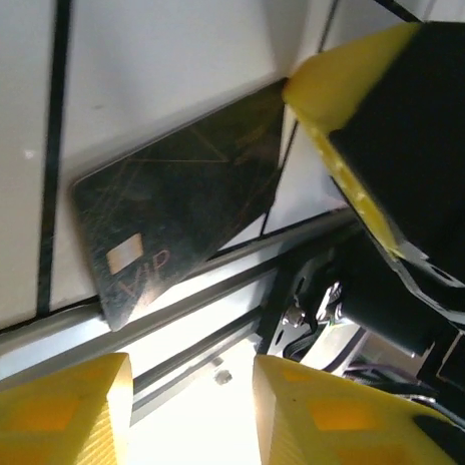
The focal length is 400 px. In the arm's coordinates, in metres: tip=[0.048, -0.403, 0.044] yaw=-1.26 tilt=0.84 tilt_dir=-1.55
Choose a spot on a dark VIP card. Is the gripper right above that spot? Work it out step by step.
Dark VIP card: pixel (157, 211)
Going straight down, the gripper lands at: (104, 299)
Offset right in the image ~ 0.021 m
Offset up in the image ~ 0.019 m
Image right, in the arm's axes = (cos(yaw), sin(yaw)) = (cos(-1.26), sin(-1.26)) = (0.306, -0.952)
Image up, in the arm's axes = (-sin(yaw), cos(yaw)) = (0.952, 0.306)
Move = offset right * image right + offset up * image up = 0.021 * (0.306, -0.952) + 0.019 * (0.952, 0.306) = (0.025, -0.014) m
Target = tip + move = (0.048, -0.403) + (0.025, -0.014) = (0.073, -0.417) m
Length of the move = sqrt(0.025**2 + (-0.014)**2) = 0.029 m
Lined up (within 0.02 m)? 0.029 >= 0.02, so no
